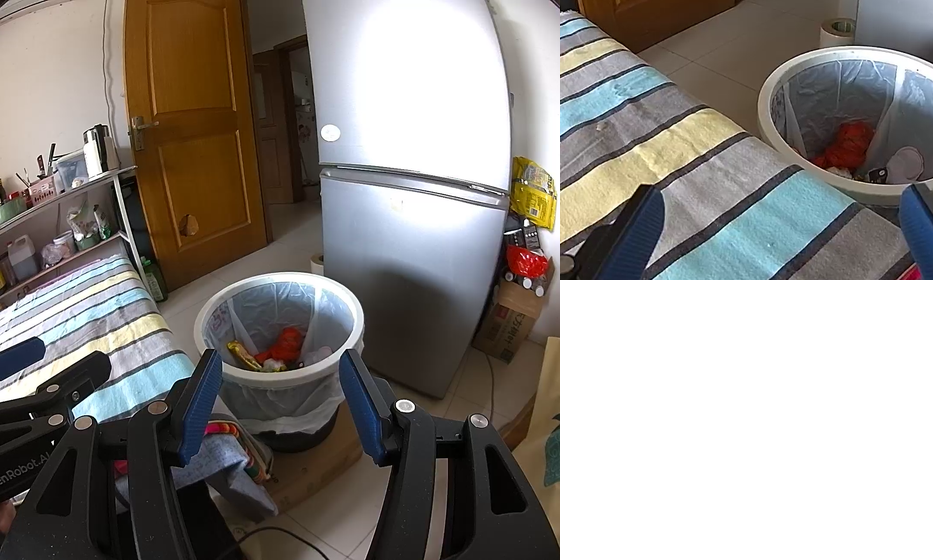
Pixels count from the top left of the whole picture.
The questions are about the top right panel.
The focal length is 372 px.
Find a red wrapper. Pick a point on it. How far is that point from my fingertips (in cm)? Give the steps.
Where the fingertips would meet: at (779, 187), depth ≈ 13.1 cm
Red wrapper: at (846, 142), depth ≈ 49.4 cm
Ahead = object depth - fingertip depth = 49.4 - 13.1 = 36.3 cm
Right of the fingertips ≈ 9.0 cm
Down from the fingertips ≈ 3.5 cm
Straight-line distance = √(ahead² + right² + down²) = √(36.3² + 9.0² + 3.5²) = 37.6 cm
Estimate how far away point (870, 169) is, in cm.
49.9
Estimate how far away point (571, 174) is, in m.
0.239
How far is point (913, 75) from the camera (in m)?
0.449
